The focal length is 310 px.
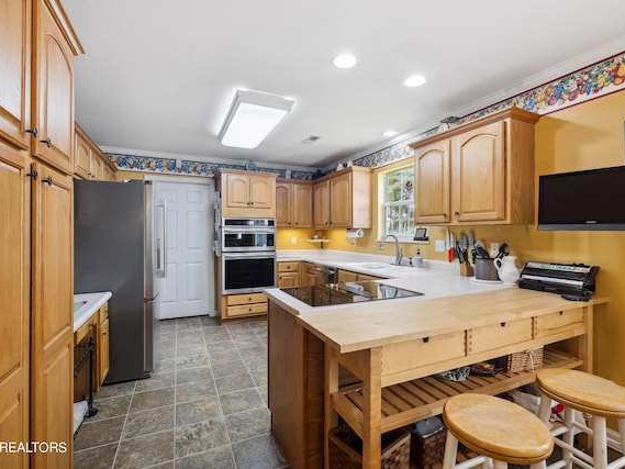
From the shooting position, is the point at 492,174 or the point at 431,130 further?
the point at 431,130

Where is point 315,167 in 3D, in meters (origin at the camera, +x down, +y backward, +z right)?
(-1.18, -5.38, 0.07)

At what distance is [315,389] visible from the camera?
1.53 metres

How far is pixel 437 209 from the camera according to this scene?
264 centimetres

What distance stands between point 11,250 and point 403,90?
2.54 m

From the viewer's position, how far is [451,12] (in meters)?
1.57

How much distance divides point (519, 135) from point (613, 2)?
2.61ft

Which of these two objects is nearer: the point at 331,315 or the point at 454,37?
the point at 331,315

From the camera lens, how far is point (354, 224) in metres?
4.13

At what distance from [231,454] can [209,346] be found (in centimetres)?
188

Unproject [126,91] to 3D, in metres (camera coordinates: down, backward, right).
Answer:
(-1.16, -2.52, -1.50)

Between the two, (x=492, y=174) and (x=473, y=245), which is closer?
(x=492, y=174)

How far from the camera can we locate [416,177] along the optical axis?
288 centimetres

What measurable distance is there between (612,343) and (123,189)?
3.68 metres

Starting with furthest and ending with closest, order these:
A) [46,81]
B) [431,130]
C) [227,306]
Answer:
[227,306] > [431,130] > [46,81]

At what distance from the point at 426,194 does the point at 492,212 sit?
2.19 ft

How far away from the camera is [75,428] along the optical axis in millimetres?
2015

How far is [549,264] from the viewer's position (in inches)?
79.1

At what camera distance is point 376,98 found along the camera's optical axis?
2.61 m

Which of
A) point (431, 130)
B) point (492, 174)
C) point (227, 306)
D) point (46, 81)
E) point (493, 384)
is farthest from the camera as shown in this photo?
point (227, 306)

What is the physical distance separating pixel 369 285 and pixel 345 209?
2.15 metres

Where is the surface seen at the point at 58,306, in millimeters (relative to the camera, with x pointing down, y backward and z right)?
(287, -1234, -1002)

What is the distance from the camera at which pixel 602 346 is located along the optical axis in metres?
1.89
